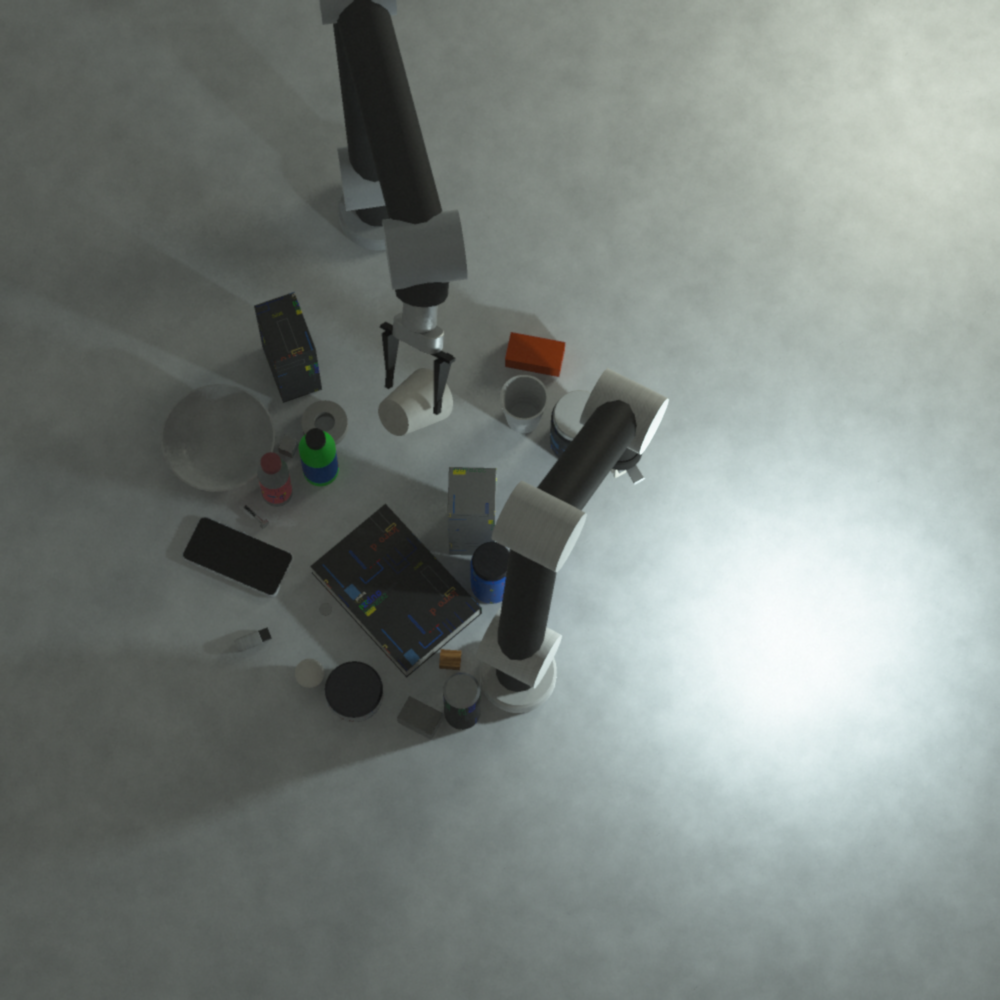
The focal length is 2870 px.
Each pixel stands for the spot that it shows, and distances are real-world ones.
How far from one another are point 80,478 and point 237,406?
259mm

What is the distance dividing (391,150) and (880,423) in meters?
0.931

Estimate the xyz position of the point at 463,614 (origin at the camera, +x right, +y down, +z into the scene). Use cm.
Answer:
(-5.4, 16.8, 421.6)

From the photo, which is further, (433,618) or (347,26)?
(433,618)

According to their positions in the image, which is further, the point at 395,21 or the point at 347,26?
the point at 395,21

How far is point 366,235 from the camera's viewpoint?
14.452ft

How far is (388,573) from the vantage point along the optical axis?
423.5cm

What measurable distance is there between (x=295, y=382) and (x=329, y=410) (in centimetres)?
7.3

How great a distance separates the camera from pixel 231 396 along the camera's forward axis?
4324mm

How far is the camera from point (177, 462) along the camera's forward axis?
4.296 metres

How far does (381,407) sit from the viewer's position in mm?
4037

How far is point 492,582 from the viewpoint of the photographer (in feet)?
13.633

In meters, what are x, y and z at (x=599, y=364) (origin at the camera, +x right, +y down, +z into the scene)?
(0.152, -0.206, 4.377)

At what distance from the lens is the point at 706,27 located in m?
4.559

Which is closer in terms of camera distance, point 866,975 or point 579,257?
point 866,975

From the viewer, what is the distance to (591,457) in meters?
3.768

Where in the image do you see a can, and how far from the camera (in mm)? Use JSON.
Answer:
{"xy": [462, 700], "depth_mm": 4071}

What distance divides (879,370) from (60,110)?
1340 mm
